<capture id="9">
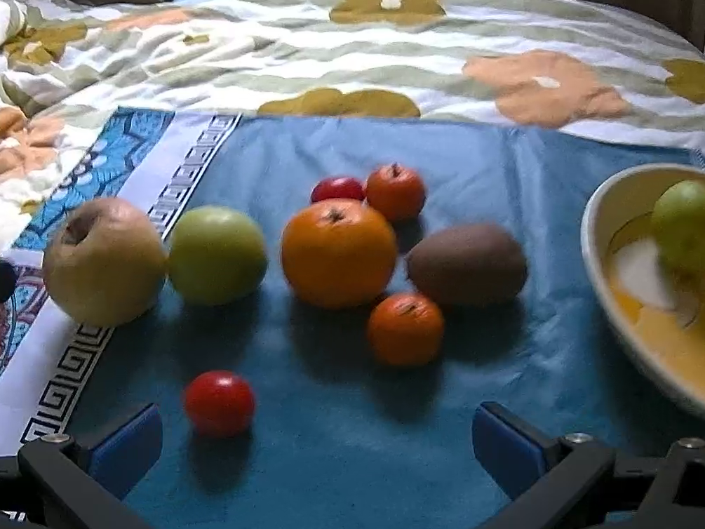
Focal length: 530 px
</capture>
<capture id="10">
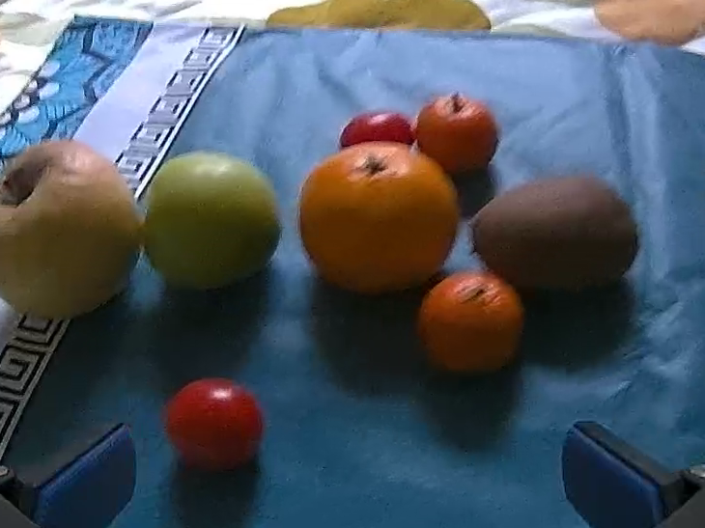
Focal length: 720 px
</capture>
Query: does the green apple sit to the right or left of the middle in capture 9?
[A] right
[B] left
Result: [B] left
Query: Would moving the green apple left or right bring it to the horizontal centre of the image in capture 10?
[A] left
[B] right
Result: [B] right
